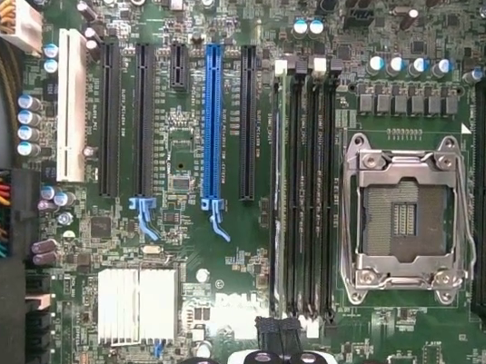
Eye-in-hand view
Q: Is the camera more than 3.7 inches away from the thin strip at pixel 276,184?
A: yes
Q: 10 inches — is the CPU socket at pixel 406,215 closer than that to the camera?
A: yes
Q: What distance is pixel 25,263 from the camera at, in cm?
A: 21.5 centimeters
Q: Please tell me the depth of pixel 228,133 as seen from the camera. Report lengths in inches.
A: 8.5 inches
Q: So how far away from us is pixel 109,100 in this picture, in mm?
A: 212 millimeters
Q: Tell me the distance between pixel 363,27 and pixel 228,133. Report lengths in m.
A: 0.105 meters
